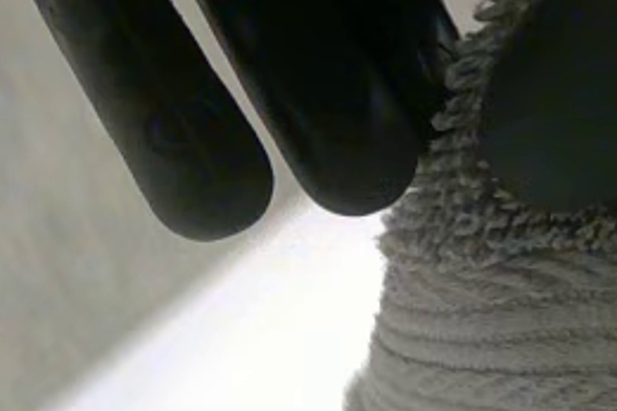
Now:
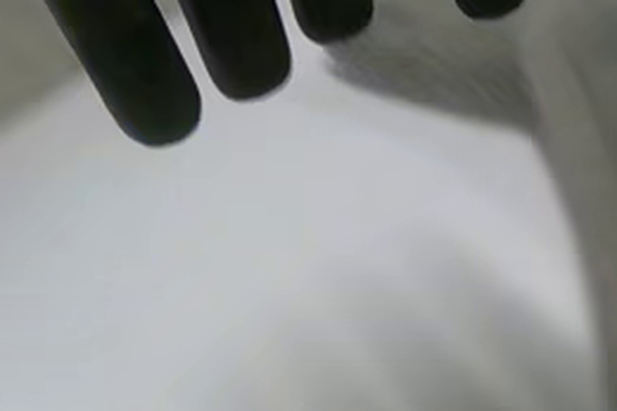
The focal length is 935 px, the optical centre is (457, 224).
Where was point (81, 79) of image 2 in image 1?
[102, 366]
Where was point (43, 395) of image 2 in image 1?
out of view
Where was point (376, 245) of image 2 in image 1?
out of view
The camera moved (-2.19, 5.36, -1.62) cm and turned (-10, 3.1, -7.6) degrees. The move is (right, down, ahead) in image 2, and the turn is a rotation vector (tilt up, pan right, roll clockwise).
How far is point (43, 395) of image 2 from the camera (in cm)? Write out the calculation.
In image 1: out of view, so can't triangulate
Depth ≈ 33.5 cm
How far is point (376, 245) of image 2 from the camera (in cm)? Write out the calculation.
In image 1: out of view, so can't triangulate
Depth ≈ 31.4 cm
